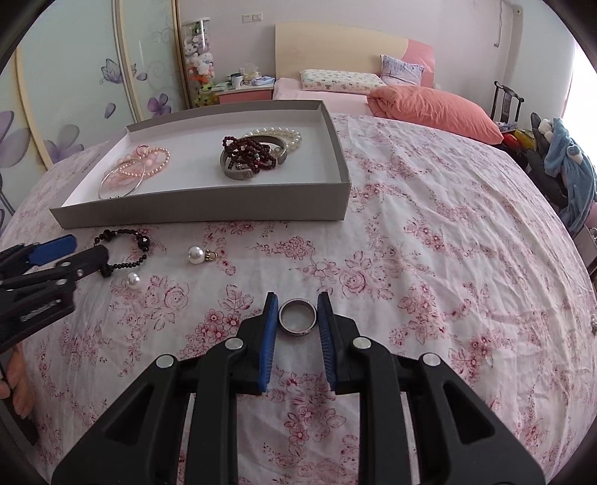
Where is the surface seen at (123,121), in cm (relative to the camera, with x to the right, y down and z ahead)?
(-108.9, -75.1, 97.5)

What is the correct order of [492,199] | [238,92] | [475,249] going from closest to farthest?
[475,249], [492,199], [238,92]

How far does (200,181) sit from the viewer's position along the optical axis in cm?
20.2

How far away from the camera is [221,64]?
1.521 meters

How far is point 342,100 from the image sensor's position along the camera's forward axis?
1241 millimetres

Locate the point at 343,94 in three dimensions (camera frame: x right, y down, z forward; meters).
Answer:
(0.310, -1.026, 1.337)

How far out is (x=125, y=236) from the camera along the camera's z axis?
159 mm

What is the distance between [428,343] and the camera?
108mm

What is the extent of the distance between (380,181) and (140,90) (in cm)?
170.8

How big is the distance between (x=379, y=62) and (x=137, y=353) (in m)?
2.290

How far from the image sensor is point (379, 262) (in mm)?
146

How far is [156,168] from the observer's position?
0.720 ft

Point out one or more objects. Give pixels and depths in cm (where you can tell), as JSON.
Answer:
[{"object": "chair", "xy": [507, 101]}, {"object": "orange pillow", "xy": [437, 108], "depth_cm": 79.4}, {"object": "white pearl bracelet", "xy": [276, 133]}, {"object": "black bead bracelet", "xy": [127, 248]}, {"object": "grey tray", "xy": [202, 211], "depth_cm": 15.7}, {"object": "pink nightstand", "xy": [244, 93], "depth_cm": 150.7}]

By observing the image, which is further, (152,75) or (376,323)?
(152,75)

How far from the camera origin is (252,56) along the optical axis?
1.503 metres

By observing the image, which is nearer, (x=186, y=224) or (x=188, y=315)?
(x=188, y=315)

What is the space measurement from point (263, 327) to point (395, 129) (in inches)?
13.13

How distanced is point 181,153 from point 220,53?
204.0 cm
